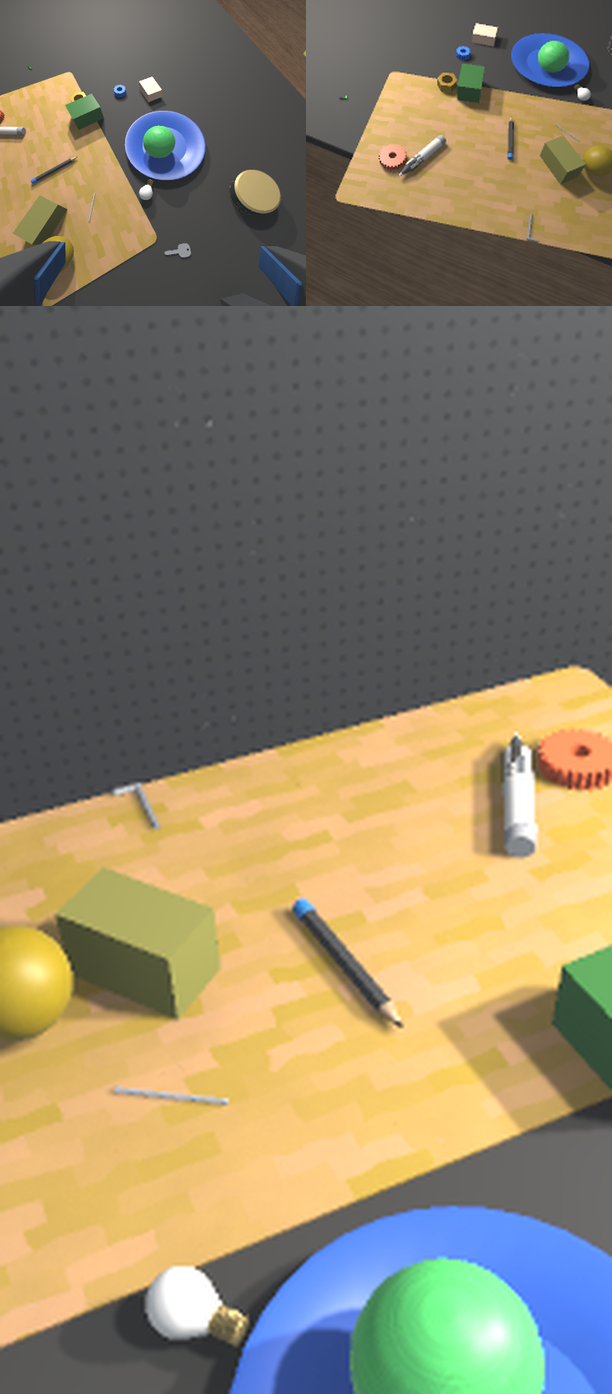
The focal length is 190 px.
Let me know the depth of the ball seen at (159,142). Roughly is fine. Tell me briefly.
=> The scene depth at the ball seen at (159,142) is 369mm.
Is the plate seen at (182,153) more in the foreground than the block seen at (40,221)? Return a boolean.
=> False
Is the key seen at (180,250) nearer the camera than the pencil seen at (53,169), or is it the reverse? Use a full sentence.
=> Between the key seen at (180,250) and the pencil seen at (53,169), the one that comes first in depth is the key.
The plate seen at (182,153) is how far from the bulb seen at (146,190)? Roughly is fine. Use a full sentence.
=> The segment joining the bulb seen at (146,190) and the plate seen at (182,153) has a length of 124mm.
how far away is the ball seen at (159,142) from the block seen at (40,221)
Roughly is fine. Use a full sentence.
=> Measured in 3D, the distance from the block seen at (40,221) to the ball seen at (159,142) is 251mm.
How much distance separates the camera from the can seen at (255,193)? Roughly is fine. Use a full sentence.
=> From where the picture was taken, the can seen at (255,193) is about 361mm away.
